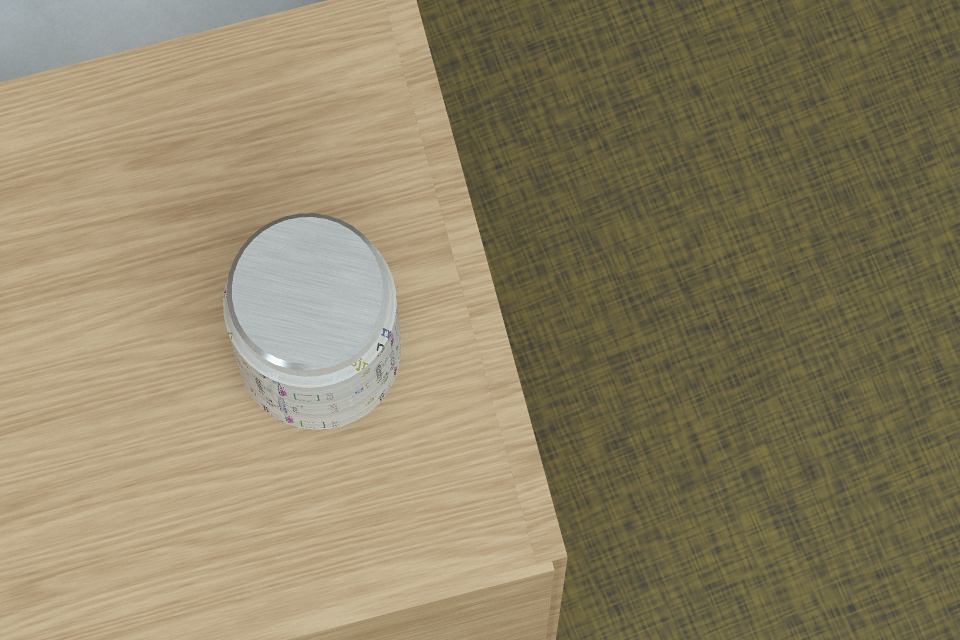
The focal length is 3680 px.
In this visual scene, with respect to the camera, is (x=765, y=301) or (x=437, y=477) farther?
(x=765, y=301)

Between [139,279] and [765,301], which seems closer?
[139,279]

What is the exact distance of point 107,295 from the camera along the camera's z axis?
4.771 ft

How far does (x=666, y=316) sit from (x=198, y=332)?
52.3cm

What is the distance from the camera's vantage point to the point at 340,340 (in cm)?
134.2

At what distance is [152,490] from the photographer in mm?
1437

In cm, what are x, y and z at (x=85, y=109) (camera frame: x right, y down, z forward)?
(-15.8, -8.4, 147.1)

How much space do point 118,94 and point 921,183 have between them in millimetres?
607

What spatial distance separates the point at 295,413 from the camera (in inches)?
55.50

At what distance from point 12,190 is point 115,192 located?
0.135ft

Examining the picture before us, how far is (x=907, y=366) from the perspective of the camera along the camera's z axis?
1.925 meters

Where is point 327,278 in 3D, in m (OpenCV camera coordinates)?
(-0.056, -0.015, 1.347)

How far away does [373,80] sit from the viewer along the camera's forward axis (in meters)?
1.474

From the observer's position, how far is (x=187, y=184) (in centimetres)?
146.4

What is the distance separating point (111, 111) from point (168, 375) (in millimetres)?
111

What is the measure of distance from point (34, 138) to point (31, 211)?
0.030 m

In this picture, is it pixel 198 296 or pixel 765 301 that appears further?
pixel 765 301

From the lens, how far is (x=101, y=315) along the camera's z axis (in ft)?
4.765

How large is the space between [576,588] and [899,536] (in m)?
0.170

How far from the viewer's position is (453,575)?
142.9 centimetres

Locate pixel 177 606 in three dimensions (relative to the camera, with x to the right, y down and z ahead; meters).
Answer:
(-0.117, 0.111, 1.427)
